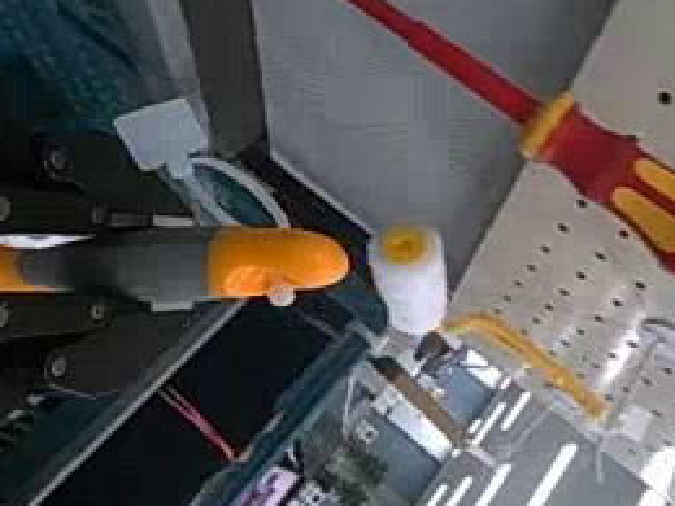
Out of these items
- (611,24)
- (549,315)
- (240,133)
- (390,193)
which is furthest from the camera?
(240,133)

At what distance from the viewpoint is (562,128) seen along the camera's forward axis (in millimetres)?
171

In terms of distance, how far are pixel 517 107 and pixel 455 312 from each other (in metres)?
0.36

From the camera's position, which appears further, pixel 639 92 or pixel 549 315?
pixel 549 315

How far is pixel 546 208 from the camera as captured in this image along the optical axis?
0.33 m

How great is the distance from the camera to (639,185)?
16.2 cm

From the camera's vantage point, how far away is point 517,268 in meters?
0.40

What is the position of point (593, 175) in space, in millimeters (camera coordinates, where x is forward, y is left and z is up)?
(169, -80, 25)

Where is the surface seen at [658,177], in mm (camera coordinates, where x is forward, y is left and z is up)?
(161, -98, 23)

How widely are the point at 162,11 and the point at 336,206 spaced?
42.1 cm

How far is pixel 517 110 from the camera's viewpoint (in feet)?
0.60

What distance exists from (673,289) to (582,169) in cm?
17.7

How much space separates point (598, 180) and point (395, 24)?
0.09m

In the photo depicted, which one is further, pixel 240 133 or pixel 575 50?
pixel 240 133

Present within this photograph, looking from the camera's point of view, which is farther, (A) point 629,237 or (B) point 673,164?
(A) point 629,237

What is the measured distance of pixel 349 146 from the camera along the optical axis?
0.51 meters

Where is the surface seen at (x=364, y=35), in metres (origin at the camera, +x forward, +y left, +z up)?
(0.388, -0.020, 0.148)

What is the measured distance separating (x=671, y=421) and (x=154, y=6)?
42.1 cm

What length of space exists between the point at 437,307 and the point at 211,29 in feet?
0.95

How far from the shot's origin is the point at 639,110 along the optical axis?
23.9 cm

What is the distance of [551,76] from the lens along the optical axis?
297 mm

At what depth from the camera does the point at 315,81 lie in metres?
0.47

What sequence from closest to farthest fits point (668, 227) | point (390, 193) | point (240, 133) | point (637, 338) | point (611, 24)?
point (668, 227) < point (611, 24) < point (637, 338) < point (390, 193) < point (240, 133)
